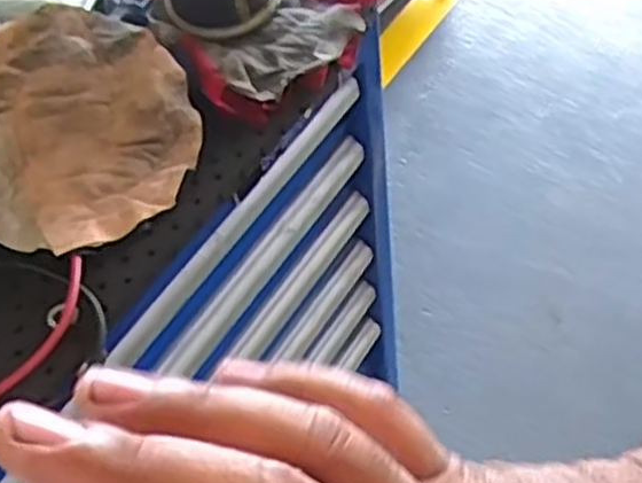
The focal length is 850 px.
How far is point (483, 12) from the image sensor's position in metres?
2.079

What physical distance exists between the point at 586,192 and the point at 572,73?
0.333m

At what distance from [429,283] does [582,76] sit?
2.188 ft

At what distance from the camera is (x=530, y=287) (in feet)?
5.228

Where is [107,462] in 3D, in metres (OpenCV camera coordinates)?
(-0.041, 0.042, 0.167)

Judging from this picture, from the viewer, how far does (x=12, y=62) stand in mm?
562

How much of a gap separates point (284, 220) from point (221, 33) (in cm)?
16.2

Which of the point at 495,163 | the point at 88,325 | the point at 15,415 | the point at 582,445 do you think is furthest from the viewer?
the point at 495,163

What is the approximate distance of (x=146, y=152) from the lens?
1.837 ft

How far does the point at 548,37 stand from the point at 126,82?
1.595 m

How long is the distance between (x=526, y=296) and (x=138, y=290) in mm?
1169

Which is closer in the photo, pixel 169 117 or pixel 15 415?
pixel 15 415

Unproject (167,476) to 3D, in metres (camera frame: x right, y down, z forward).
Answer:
(-0.030, 0.046, 0.169)

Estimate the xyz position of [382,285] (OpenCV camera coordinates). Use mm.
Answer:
(68, 48, 938)

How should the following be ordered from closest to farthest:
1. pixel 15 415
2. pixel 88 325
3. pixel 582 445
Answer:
pixel 15 415 → pixel 88 325 → pixel 582 445

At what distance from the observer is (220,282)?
2.156 ft

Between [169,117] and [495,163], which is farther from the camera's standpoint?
[495,163]

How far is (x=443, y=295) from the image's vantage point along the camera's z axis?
5.203ft

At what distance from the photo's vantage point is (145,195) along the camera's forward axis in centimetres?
54.5

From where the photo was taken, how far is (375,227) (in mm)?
848

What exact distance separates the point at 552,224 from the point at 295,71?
1.181 m

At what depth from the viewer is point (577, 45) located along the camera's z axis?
6.328 ft

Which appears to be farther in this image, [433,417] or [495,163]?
[495,163]
